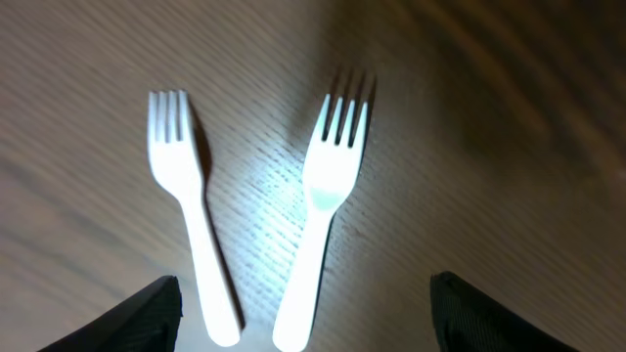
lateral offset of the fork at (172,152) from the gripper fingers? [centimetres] About 6.9 centimetres left, I think.
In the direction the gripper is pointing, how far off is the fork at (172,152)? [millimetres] That'd be 72 millimetres.
